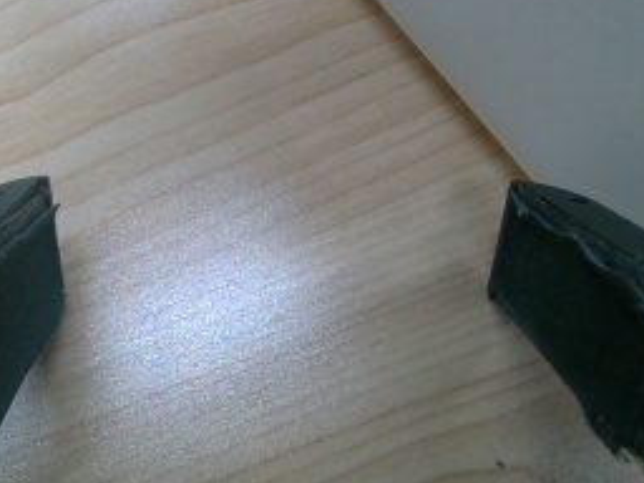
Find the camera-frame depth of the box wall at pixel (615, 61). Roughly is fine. The camera is 5 inches from the box wall at pixel (615, 61).
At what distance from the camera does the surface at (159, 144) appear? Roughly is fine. Somewhere near 6 inches.
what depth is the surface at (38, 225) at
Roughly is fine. About 3 inches from the camera.
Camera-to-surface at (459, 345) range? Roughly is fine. Its depth is about 5 inches.
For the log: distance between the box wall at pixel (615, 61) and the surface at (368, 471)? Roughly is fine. 4 inches or so.
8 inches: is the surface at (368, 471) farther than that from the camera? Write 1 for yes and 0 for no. 0
